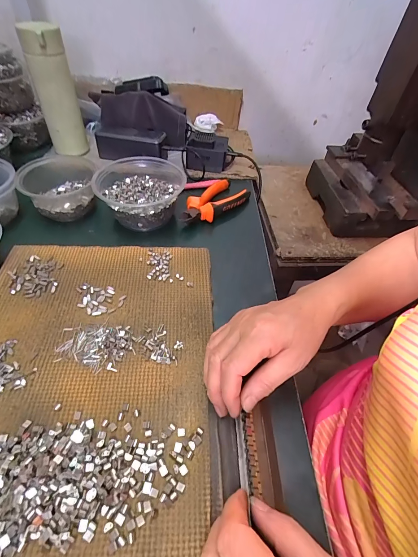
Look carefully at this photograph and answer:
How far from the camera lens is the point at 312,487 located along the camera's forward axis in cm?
23.7

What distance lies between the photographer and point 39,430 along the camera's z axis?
248 millimetres

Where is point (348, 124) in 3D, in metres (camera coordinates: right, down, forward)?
(0.347, -0.382, 0.708)

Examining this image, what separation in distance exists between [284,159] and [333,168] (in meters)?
0.278

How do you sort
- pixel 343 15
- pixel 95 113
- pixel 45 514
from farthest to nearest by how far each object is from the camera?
pixel 95 113 > pixel 343 15 > pixel 45 514

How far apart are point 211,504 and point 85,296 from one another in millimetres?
246

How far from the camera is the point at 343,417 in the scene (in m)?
0.296

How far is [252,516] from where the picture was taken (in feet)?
0.634

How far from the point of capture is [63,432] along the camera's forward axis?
245mm

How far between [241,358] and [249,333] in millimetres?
22

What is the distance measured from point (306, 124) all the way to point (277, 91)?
0.340 feet

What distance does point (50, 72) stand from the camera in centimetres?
46.2

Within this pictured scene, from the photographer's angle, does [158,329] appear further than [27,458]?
Yes

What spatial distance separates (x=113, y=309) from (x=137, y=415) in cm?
12.5

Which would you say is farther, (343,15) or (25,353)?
(343,15)

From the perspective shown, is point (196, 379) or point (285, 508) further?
point (196, 379)

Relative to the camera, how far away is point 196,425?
10.26 inches

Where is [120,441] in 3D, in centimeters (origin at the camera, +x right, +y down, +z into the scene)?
(-7.6, 14.0, 24.6)

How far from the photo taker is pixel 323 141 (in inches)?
29.44

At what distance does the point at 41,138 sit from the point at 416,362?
2.270ft

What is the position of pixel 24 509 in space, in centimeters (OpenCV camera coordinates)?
(-13.2, 16.6, 20.5)

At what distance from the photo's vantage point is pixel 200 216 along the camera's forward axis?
17.81 inches

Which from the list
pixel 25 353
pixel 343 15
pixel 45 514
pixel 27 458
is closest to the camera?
pixel 45 514
